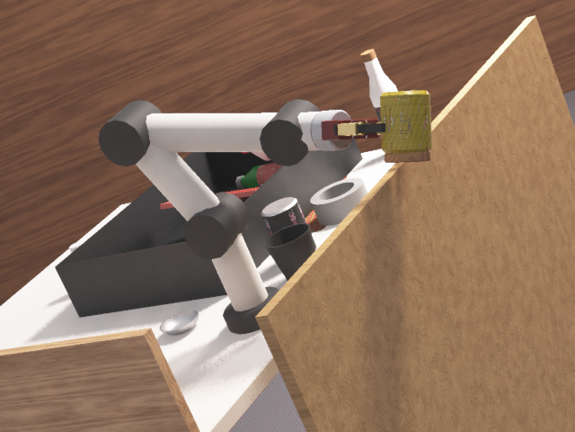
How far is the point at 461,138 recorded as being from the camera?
2505mm

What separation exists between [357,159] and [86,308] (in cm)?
68.4

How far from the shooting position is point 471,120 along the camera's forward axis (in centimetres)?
254.8

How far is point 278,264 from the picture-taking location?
102.54 inches

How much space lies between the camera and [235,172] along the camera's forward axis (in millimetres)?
3322

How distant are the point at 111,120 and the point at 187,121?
12.7cm

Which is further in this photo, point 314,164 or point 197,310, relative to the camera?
point 314,164

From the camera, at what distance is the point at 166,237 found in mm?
3169

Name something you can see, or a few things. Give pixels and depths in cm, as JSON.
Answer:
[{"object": "bowl", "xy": [180, 322], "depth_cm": 264.0}]

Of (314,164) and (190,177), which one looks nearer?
(190,177)

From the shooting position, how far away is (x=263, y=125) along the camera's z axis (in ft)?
7.85

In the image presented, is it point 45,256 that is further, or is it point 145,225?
point 45,256

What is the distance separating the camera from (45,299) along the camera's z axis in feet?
10.24

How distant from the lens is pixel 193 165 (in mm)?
3287

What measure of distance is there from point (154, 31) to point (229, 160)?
206.9 cm

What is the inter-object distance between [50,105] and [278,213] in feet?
9.34

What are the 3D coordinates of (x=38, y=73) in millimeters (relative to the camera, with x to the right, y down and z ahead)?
(-932, -533, 5306)

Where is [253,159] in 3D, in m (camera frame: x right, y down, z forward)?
(-0.078, -0.130, 3.280)
